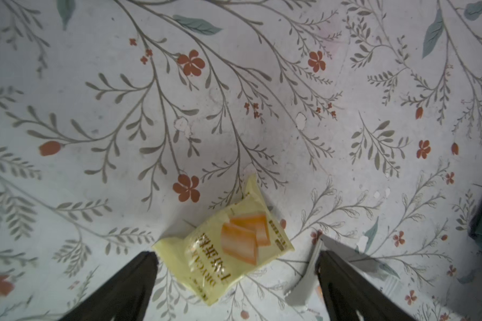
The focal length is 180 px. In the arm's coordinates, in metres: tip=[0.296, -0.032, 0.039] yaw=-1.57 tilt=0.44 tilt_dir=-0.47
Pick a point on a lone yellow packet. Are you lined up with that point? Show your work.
Lone yellow packet: pixel (228, 248)
Where the gripper would land: (237, 246)
Error right in the picture ≈ -0.006 m
Error up in the picture ≈ 0.000 m
Picture right, in the arm's axes = (cos(yaw), sin(yaw)) = (cos(-1.57), sin(-1.57)) = (0.001, -1.000)
Picture up, in the arm's axes = (-sin(yaw), cos(yaw)) = (1.000, 0.001)
Move = error right × picture right + error up × picture up = -0.006 × (0.001, -1.000) + 0.000 × (1.000, 0.001) = (0.000, 0.006) m
Goal = tip + move = (0.296, -0.032) + (0.000, 0.006) = (0.296, -0.026) m
Distance to move = √(0.000² + 0.006²) = 0.006 m
Lined up (within 0.02 m)? 0.006 < 0.02, so yes
